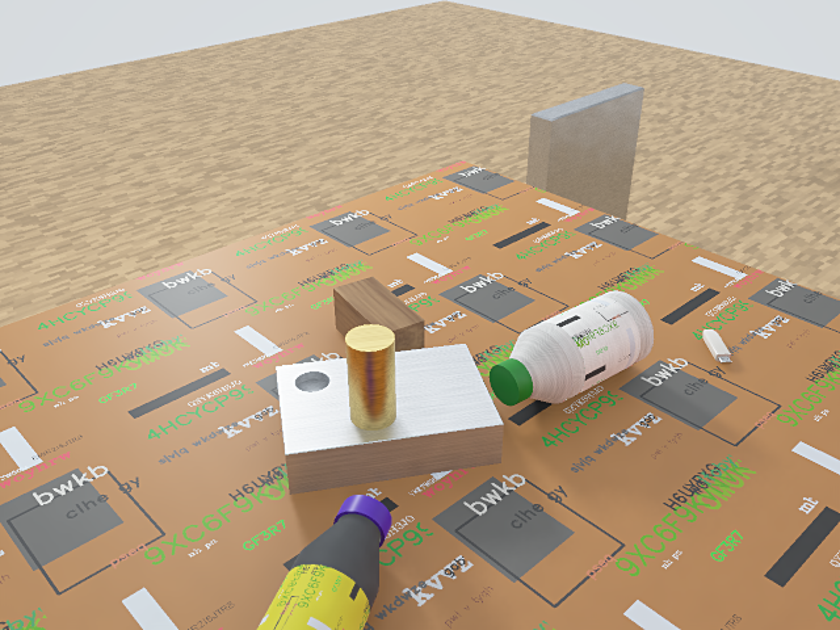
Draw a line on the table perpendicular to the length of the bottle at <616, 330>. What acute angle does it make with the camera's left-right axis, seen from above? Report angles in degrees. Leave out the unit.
53

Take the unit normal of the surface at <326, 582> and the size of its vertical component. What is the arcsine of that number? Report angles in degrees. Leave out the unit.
78

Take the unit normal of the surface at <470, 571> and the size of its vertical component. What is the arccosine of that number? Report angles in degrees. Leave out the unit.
0

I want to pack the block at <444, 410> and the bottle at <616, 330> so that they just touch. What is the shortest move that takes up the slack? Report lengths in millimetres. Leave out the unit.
7

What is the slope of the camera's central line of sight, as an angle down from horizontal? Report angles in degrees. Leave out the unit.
32

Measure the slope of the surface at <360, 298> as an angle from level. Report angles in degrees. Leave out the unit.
0

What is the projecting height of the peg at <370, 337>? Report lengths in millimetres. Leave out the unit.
60

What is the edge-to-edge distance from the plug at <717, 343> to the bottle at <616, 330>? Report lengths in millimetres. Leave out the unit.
60

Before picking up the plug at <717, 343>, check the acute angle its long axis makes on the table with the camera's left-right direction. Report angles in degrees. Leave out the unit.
89

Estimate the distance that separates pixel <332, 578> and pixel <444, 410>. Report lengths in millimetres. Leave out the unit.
158

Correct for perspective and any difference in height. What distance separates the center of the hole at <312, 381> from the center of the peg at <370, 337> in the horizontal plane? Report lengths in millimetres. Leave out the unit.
57

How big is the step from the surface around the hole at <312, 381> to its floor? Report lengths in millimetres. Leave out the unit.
7

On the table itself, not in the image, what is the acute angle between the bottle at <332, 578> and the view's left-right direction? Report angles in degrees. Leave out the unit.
73

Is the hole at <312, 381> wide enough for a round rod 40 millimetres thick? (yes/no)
No

